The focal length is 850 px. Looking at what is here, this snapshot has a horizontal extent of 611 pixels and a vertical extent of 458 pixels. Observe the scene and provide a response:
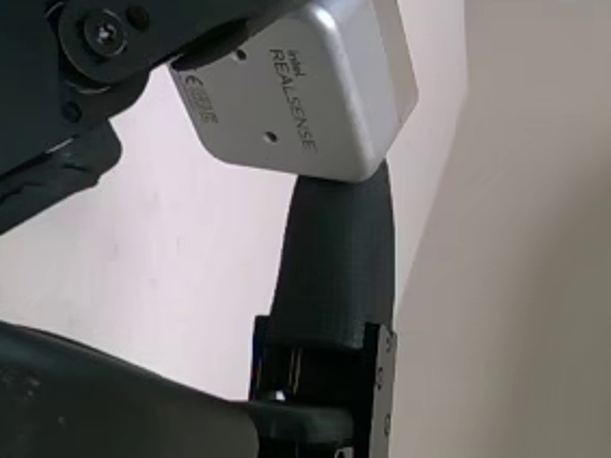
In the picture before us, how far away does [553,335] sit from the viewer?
3.538 ft

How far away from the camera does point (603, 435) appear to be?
1.002m

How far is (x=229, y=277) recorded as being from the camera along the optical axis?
1.494 feet

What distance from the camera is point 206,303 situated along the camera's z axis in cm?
43.0

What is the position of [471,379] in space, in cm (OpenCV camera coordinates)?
(19.3, 17.7, 104.6)

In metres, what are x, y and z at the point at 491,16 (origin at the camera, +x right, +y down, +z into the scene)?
(0.289, -0.337, 1.374)

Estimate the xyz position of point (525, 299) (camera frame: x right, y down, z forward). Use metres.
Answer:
(0.271, 0.086, 1.107)

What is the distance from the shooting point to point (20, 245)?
27.5cm

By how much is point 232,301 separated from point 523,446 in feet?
2.097

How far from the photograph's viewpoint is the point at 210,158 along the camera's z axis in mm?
411

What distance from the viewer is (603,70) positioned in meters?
1.279

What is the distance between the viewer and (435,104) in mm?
851

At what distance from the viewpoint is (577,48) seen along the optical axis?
1310 millimetres
